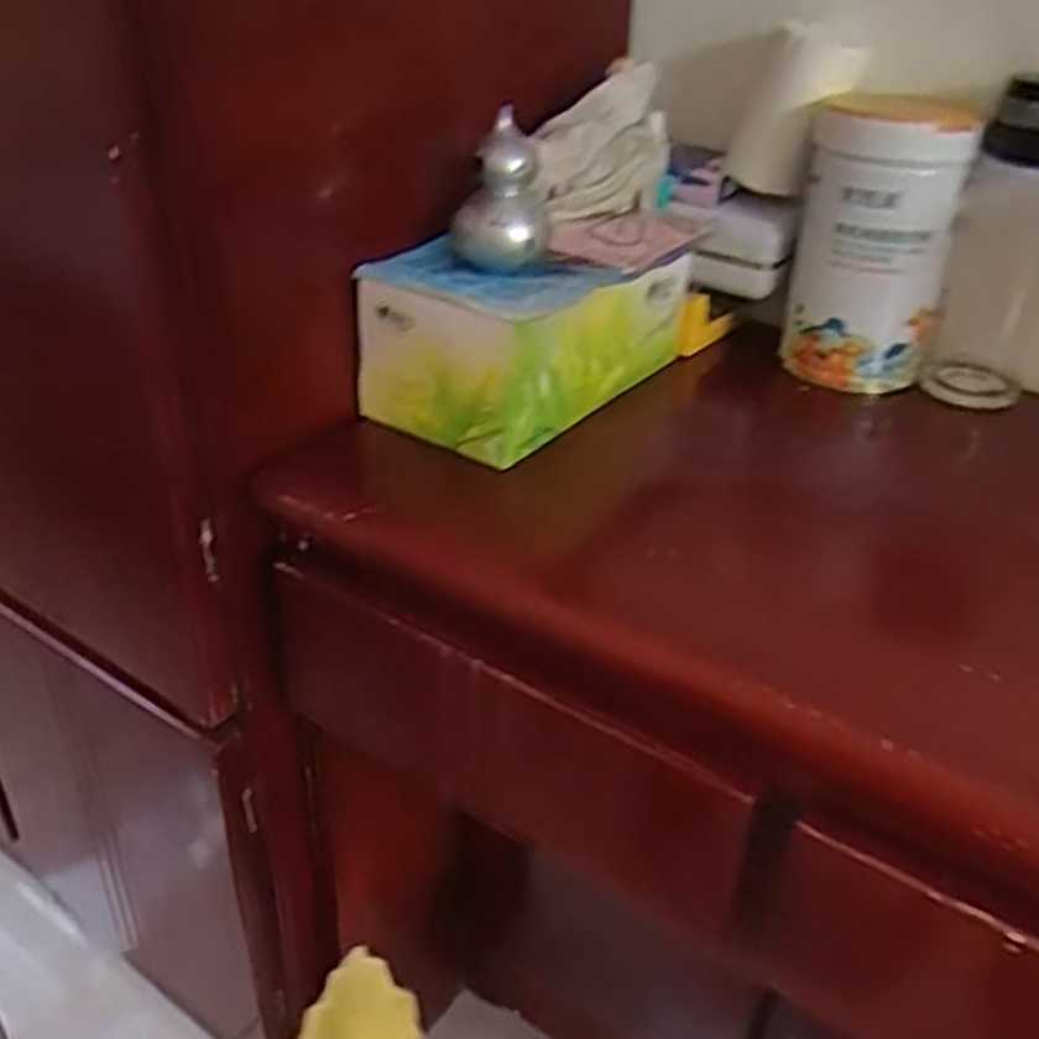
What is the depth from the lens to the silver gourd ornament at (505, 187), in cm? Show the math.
Edge pixels: (512, 105), (458, 255)
Real span across the view ≈ 10.3 cm
Apparent span = √((512 - 458)² + (255 - 105)²) = 159 px
Focal length ≈ 1000 px
Distance from the camera = focal length × real span / apparent span = 1000 × 10.3 / 159 = 64.8 cm
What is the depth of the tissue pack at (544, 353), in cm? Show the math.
Edge pixels: (358, 348), (679, 348)
Real span across the view ≈ 22.8 cm
Apparent span = 679 - 358 = 321 px
Distance from the camera = focal length × real span / apparent span = 1000 × 22.8 / 321 = 71.0 cm
